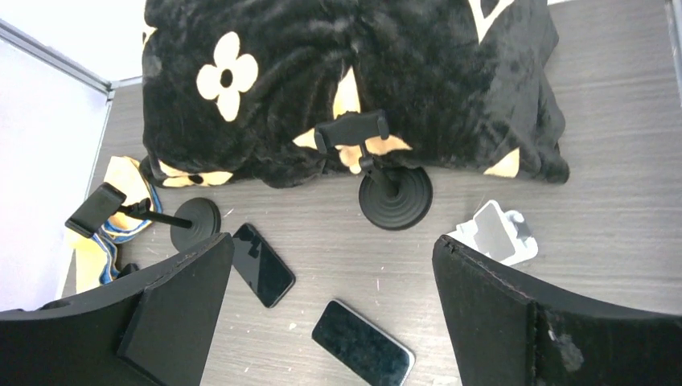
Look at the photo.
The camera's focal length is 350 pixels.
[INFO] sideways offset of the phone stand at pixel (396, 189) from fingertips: 3.7 inches right
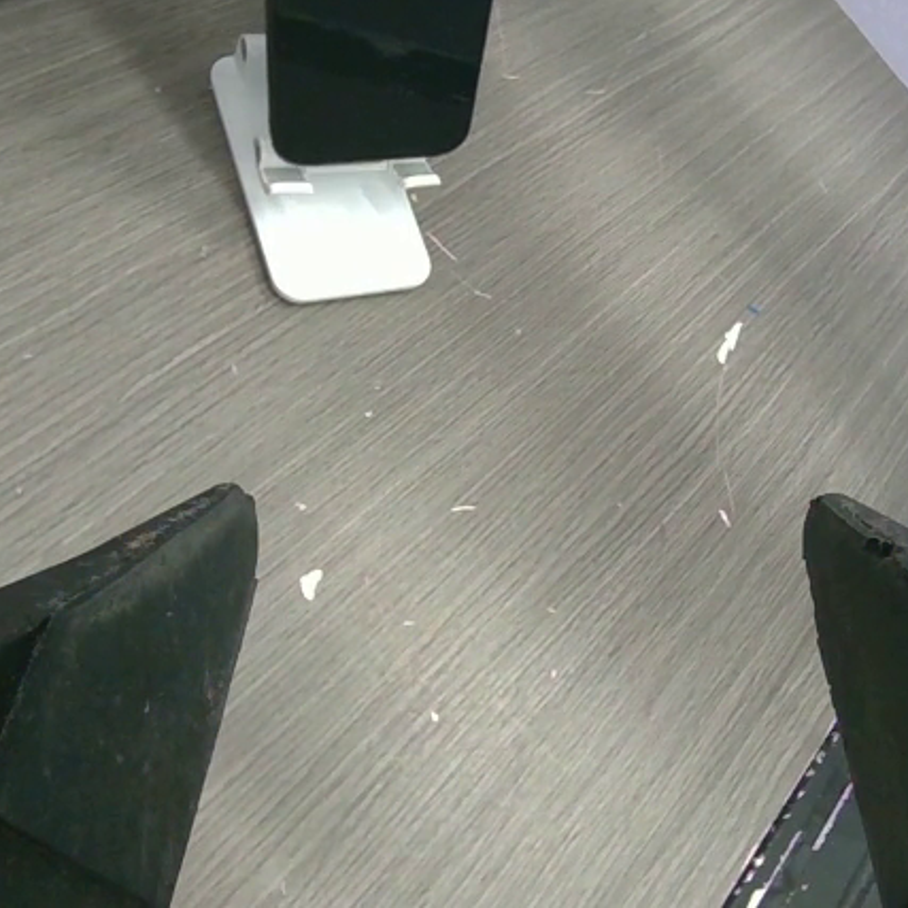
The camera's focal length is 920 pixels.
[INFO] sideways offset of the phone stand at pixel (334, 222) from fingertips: 3.2 inches left
